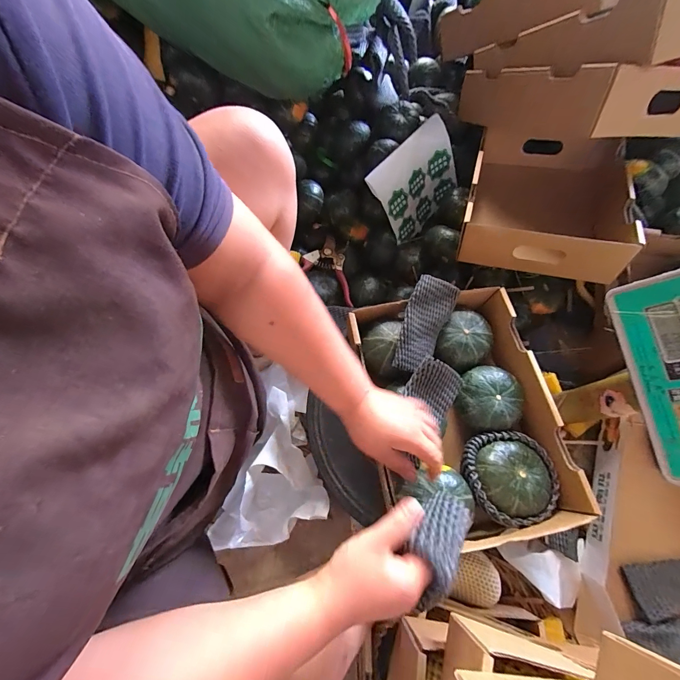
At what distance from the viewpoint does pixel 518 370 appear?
507mm

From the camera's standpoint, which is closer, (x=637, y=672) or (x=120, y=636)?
(x=637, y=672)

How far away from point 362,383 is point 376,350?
160 mm

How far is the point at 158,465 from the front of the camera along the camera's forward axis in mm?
181

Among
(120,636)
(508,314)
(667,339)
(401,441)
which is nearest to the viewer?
(120,636)

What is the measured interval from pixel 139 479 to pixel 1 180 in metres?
0.141

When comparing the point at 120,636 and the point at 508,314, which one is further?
the point at 508,314

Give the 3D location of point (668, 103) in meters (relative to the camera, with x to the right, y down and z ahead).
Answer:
(0.492, -0.354, 0.487)

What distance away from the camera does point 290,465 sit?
0.564 meters

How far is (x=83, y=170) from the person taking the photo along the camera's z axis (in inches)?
5.41

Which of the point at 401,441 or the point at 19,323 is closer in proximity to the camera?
the point at 19,323

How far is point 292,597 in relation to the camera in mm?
273

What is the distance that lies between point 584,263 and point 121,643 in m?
0.713

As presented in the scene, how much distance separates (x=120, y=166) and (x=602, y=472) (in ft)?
2.449

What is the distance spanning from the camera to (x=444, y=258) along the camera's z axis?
0.677 meters

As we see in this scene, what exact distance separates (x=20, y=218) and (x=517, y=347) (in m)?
0.553

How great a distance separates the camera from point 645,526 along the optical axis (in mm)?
592

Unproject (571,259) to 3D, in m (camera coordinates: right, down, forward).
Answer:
(0.378, -0.132, 0.533)

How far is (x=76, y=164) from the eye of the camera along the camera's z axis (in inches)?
5.33

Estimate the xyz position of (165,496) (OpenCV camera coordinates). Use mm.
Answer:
(-110, 98, 204)

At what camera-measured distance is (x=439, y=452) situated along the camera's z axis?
356mm

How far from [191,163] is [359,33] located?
62.3cm

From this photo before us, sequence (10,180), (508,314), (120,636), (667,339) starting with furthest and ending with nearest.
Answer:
(508,314) > (667,339) > (120,636) > (10,180)
